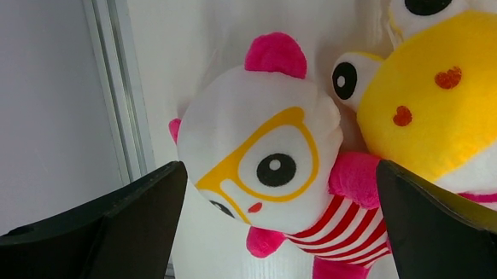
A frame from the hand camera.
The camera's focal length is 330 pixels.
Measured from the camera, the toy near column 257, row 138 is 182 millimetres away.
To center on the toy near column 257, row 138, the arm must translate left.
